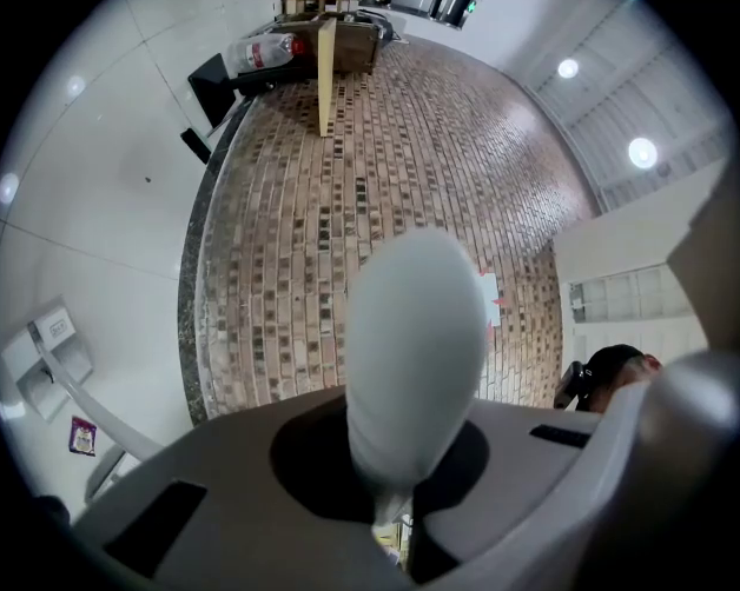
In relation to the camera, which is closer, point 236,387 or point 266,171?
point 236,387

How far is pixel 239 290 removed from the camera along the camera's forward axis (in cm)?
69.4

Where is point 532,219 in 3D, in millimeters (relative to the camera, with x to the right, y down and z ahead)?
(1276, -593, 1038)

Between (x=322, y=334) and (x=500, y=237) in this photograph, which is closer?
(x=322, y=334)

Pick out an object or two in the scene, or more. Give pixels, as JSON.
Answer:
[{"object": "dustpan handle", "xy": [110, 420]}]

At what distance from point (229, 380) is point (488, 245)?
1.533m

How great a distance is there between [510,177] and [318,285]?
169.3 cm

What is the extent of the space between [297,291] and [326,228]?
12.46 inches

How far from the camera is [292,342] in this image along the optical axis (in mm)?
711

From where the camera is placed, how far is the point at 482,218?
0.939m

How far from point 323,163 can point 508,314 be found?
1.367 m

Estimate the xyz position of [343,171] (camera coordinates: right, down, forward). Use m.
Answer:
(-0.144, -0.666, 0.829)

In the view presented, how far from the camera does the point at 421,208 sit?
873 mm

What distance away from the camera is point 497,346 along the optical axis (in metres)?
0.861

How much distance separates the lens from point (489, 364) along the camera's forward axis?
84.1cm

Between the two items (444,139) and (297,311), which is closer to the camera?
(297,311)

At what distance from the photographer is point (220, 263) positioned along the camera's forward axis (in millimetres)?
688

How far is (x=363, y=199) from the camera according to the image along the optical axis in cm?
82.8
